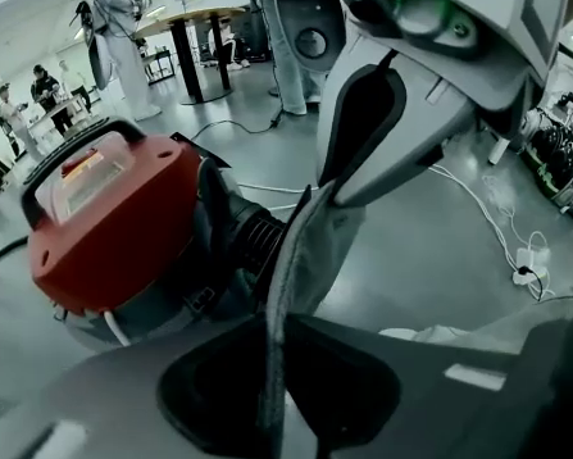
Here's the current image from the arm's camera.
[request] Distance of the red vacuum cleaner near [109, 222] from the lens?
A. 5.6 centimetres
B. 2.0 centimetres
C. 3.3 centimetres
D. 9.4 centimetres
[reply] D. 9.4 centimetres
[request] Is the spot at [401, 100] nearer to the point the photo was taken from than the floor near [426, 242]?
A. No
B. Yes
[reply] B. Yes
[request] How far away does the spot at [128, 80] sit from the point where this was shot?
A. 63.8 centimetres
B. 168.2 centimetres
C. 103.6 centimetres
D. 39.3 centimetres
[reply] C. 103.6 centimetres
